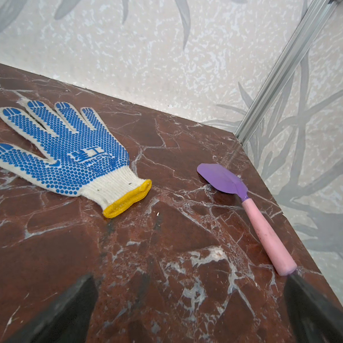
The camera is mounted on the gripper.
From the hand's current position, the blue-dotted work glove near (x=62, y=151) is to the left.
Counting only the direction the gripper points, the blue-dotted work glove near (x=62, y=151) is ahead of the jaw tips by 6.8 inches.
